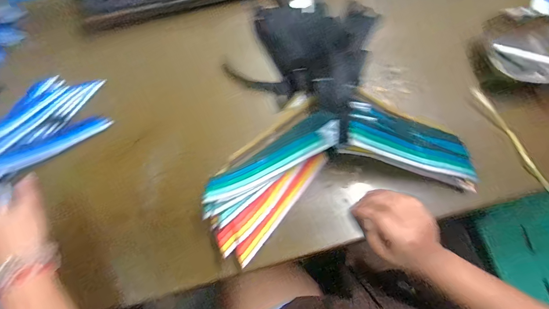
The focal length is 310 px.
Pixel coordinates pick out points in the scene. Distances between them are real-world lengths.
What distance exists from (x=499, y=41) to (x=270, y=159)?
1.394 feet

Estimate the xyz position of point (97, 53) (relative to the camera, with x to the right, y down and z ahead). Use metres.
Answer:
(-0.322, -0.183, 0.556)

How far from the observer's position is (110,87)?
22.83 inches

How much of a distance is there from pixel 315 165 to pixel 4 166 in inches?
17.10

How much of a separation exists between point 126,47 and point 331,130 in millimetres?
431

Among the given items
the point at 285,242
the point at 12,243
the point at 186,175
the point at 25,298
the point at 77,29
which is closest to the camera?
the point at 25,298

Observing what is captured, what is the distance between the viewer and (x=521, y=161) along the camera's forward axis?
437 mm

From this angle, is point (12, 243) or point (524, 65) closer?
point (12, 243)

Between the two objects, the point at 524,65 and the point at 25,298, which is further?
the point at 524,65

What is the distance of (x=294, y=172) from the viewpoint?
0.418m

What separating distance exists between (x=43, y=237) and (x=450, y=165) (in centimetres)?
51.5

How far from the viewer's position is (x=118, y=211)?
0.427 meters

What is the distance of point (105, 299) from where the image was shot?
1.224 ft

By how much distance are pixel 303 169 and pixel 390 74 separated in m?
0.216

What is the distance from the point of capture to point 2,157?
42.4cm

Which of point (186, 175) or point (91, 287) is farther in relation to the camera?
point (186, 175)

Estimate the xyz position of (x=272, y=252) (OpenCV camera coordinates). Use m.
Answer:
(-0.004, 0.217, 0.682)

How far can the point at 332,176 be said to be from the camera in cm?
43.2

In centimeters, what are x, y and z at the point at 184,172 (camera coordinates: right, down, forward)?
(-13.6, 2.7, 46.8)

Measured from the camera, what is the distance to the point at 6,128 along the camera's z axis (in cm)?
44.2

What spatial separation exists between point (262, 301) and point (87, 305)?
25.3 centimetres

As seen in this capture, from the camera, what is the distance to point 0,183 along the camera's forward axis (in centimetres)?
43.9

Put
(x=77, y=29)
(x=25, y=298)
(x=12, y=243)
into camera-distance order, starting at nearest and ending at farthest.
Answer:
(x=25, y=298) → (x=12, y=243) → (x=77, y=29)
